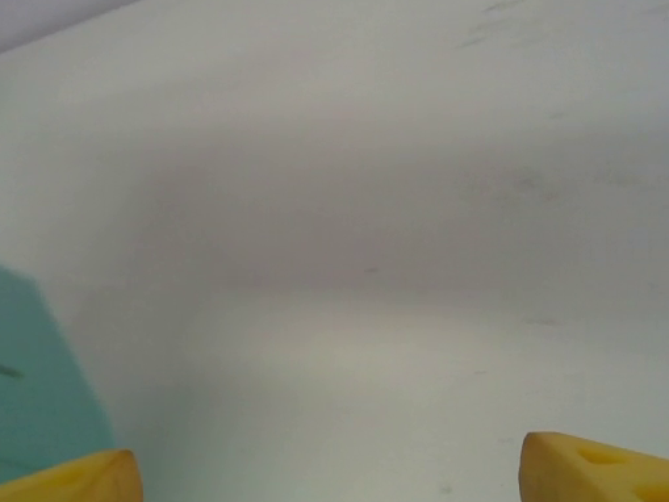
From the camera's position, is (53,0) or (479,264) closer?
(479,264)

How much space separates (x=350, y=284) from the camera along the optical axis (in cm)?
31.2

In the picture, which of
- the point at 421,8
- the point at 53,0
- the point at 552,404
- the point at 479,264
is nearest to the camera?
the point at 552,404

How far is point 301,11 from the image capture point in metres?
0.430

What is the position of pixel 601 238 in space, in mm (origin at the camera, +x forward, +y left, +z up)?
(260, -132, 6)

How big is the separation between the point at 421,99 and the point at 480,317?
0.503 feet

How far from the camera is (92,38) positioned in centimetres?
56.5

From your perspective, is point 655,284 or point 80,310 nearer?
point 655,284

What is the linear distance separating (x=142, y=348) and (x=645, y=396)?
1.012 feet

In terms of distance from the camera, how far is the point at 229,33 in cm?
46.1

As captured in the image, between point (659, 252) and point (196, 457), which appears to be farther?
point (196, 457)

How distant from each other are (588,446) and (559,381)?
17.4cm

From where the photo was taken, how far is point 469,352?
26.5 centimetres

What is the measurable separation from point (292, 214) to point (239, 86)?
0.474 ft

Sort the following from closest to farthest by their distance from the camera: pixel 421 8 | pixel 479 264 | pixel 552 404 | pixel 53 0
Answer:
1. pixel 552 404
2. pixel 479 264
3. pixel 421 8
4. pixel 53 0

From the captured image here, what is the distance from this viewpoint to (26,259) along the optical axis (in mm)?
467

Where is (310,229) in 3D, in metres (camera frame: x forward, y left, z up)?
(0.341, 0.016, 0.014)

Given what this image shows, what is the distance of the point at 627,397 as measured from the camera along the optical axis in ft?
0.749

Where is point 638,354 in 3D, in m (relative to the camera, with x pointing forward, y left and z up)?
(0.233, -0.136, -0.047)

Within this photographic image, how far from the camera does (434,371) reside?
27.0cm

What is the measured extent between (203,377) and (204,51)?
0.300 meters

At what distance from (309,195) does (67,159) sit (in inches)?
11.56

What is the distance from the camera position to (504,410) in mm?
248
